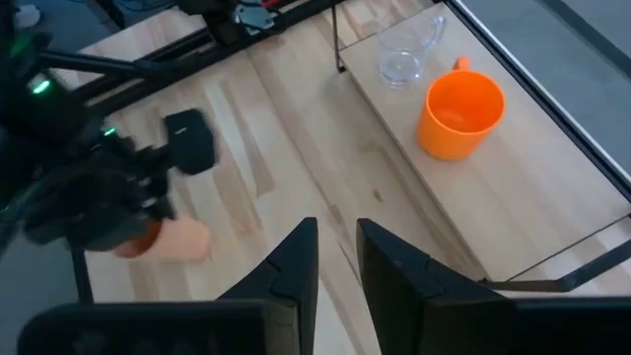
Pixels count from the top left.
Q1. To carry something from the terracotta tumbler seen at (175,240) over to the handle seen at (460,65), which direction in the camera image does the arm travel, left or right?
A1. right

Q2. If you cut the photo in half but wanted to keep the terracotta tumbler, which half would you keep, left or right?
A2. left

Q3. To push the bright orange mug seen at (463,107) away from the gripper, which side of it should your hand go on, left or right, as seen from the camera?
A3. left

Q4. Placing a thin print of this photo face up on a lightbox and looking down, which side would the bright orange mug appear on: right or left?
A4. right

